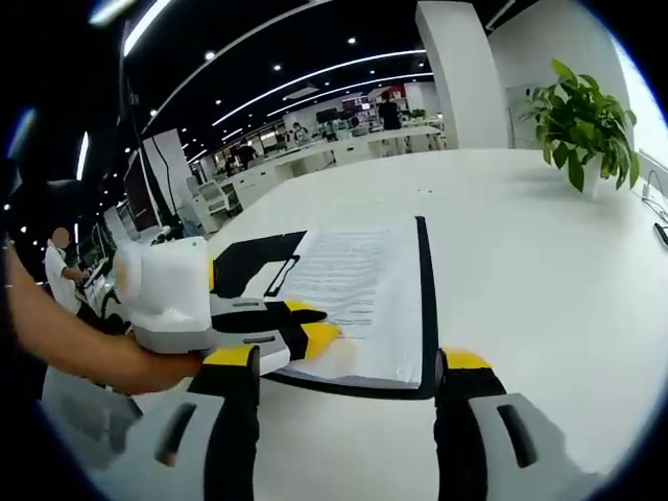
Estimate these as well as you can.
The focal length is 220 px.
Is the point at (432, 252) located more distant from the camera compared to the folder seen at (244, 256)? no
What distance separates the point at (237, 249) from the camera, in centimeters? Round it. Depth: 51cm.
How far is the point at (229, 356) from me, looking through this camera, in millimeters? 117mm from the camera.
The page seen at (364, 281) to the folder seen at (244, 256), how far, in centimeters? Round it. 32cm or so.
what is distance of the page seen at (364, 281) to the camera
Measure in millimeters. Depth: 267mm.
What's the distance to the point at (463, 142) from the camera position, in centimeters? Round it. Somewhere near 206cm.
